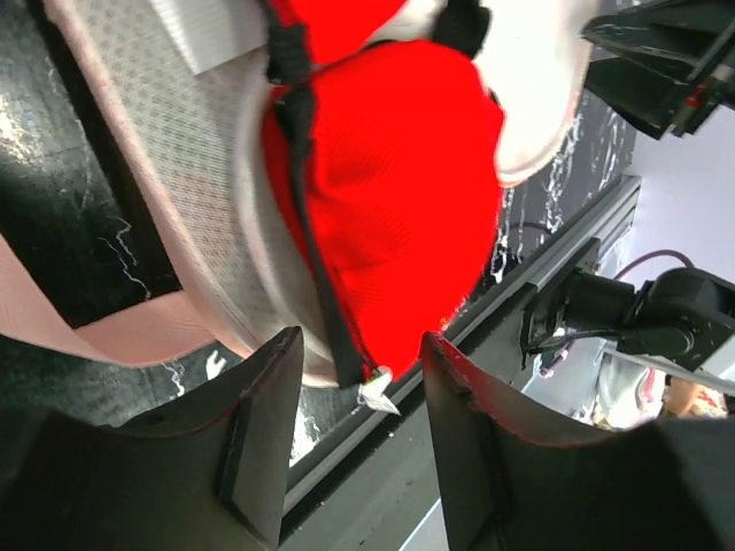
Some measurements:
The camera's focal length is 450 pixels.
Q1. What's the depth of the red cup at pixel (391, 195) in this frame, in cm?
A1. 14.7 centimeters.

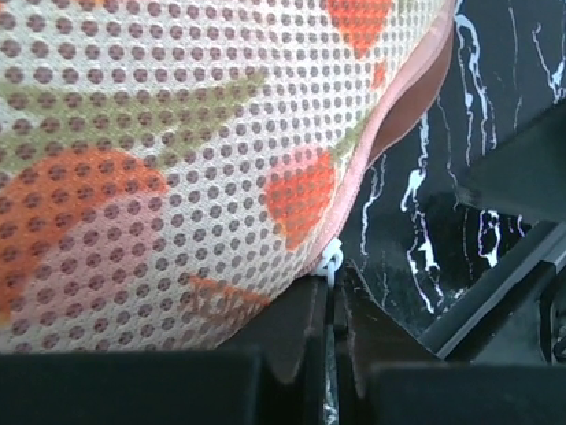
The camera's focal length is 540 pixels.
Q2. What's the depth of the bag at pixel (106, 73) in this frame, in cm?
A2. 7.7 centimeters.

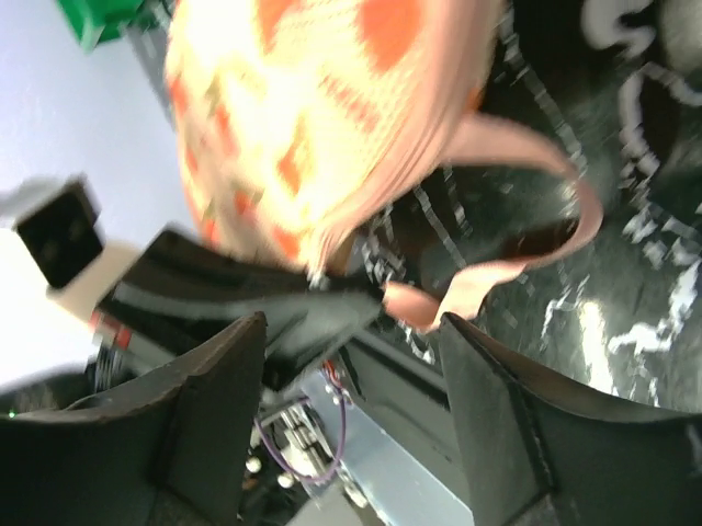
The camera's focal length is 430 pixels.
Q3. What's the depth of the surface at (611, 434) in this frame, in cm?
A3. 5.0 centimeters.

